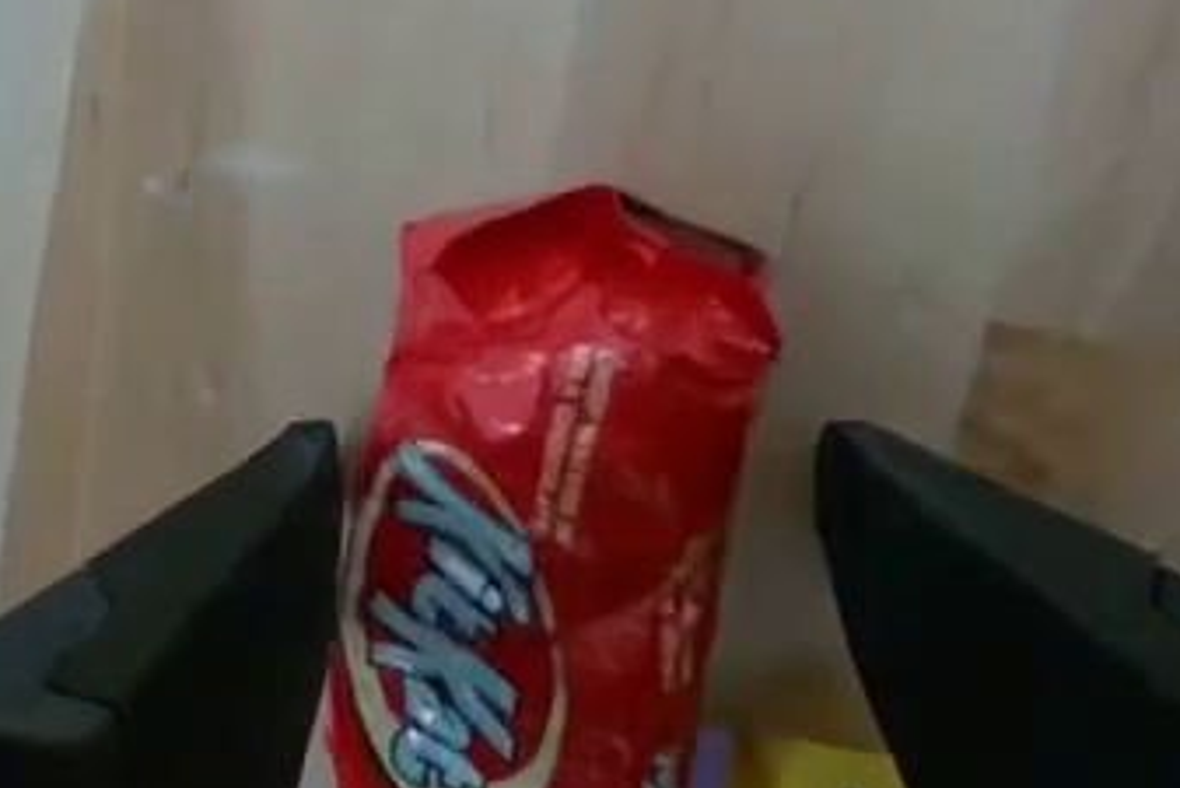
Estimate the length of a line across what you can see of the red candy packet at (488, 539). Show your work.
Actual size: about 3.3 cm
Opposite edges: (349, 516), (719, 577)
Size in the image = sqrt((719 - 349)^2 + (577 - 516)^2) = 375 px
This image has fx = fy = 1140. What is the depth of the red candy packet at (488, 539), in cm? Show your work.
Depth = focal length * actual size / size in the image = 1140 * 3.3 / 375 = 10.0 cm
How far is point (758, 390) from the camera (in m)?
0.094
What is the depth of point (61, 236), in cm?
11.3
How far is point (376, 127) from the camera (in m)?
0.110
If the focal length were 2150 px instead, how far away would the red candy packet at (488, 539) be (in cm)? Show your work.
Depth = focal length * actual size / size in the image = 2150 * 3.3 / 375 = 18.9 cm
